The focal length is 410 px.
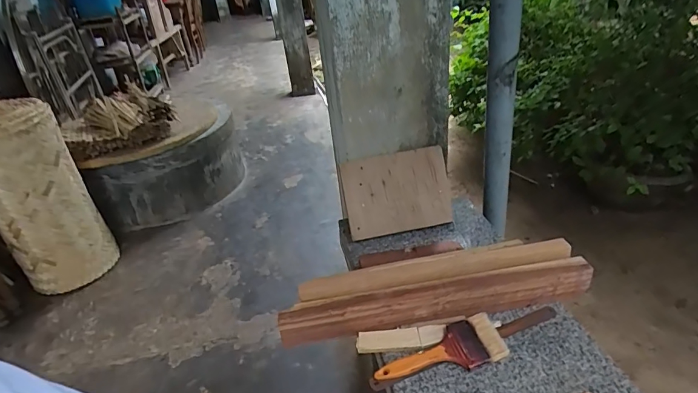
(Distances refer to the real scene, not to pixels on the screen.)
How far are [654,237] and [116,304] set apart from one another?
2535 millimetres

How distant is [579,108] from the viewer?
7.123 feet

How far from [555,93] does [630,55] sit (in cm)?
39.7

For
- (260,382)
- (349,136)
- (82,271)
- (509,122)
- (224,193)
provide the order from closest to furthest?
(349,136) → (509,122) → (260,382) → (82,271) → (224,193)

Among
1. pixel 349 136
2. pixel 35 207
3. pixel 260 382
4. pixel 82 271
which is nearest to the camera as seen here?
pixel 349 136

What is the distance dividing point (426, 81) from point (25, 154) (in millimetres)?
1437

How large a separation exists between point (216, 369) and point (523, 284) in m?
1.101

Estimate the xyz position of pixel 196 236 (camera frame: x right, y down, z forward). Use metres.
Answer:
(-0.717, 0.187, 1.937)

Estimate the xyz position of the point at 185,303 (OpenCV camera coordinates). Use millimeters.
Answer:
(-631, 412, 1585)

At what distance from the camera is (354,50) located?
751mm

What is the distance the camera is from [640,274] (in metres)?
2.018

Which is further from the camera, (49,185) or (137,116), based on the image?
(137,116)

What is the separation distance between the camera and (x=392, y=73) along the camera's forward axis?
2.547 feet

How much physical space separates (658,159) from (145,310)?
8.249ft

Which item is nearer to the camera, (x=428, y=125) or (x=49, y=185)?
(x=428, y=125)

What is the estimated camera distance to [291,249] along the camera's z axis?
5.943 feet

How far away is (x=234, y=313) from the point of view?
153.8 centimetres

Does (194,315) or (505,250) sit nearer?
(505,250)

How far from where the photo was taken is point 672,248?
2046 mm

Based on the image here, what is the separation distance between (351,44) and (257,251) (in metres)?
1.271

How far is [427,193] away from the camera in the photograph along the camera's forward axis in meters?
0.851

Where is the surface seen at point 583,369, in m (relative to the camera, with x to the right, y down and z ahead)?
(0.314, 0.231, 0.550)

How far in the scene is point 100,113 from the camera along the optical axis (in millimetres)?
1965
